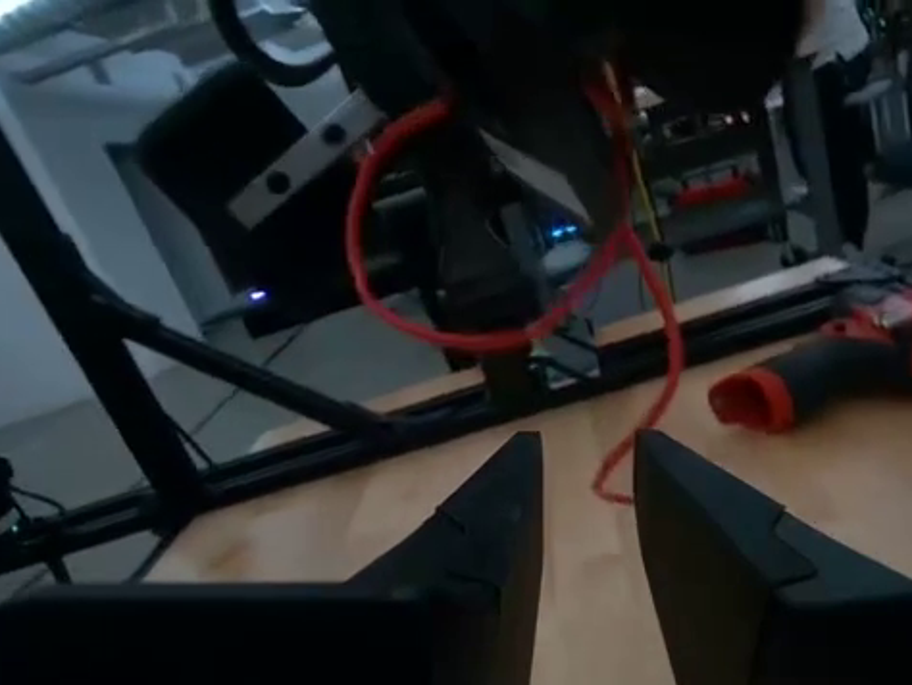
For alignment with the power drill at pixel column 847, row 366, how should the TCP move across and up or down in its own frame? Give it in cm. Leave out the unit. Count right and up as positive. (21.2, -10.8)
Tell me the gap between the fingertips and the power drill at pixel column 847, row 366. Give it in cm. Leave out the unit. 38.8
